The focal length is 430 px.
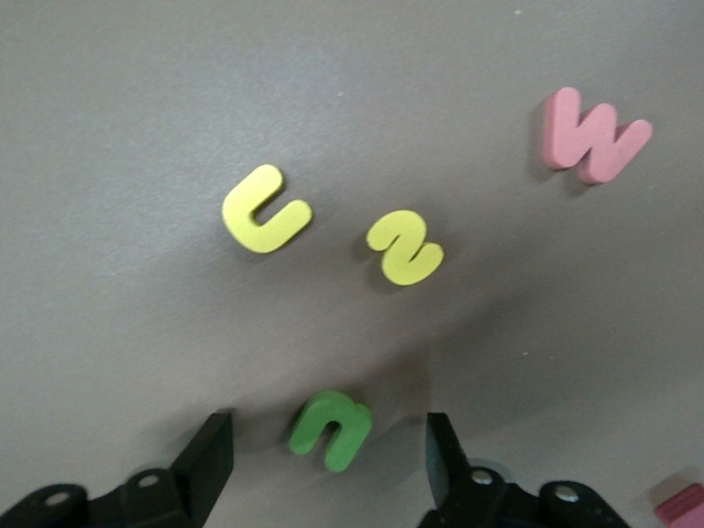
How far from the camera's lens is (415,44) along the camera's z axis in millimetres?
139

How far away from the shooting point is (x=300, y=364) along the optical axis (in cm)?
15.1

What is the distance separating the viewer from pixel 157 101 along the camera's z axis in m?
0.136

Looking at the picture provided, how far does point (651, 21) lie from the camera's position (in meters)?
0.144

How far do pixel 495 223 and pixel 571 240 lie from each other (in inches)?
1.14

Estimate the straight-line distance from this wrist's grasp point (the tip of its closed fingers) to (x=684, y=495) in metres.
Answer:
0.143

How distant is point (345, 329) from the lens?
5.92 inches

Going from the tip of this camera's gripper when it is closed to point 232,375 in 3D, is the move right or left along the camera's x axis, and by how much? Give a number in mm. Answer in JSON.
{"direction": "left", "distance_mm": 33}

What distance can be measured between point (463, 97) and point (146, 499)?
148mm

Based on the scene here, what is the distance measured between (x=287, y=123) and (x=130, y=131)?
51mm

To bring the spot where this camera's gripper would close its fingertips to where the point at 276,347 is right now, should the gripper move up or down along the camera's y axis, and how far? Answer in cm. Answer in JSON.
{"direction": "up", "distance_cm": 3.5}

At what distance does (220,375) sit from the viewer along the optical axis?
149 mm

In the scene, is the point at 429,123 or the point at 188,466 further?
the point at 429,123

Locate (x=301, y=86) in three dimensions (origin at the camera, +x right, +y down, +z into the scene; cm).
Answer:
(-1.7, -5.9, 13.8)

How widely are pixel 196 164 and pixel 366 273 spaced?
67mm

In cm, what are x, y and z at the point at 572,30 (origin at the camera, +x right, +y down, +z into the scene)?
(7.3, -8.0, 14.2)

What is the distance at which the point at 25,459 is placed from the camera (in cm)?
14.8

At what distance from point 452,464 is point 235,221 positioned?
0.097 meters

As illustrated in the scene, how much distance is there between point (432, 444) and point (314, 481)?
0.162 ft

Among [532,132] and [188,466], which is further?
[532,132]

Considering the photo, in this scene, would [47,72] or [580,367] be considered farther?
[580,367]

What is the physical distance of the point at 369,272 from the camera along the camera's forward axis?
148 millimetres

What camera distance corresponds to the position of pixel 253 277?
14.6 centimetres

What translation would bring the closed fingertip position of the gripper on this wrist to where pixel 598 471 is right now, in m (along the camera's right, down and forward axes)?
(0.106, 0.017, 0.001)

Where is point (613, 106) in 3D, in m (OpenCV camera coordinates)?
(0.089, -0.056, 0.146)
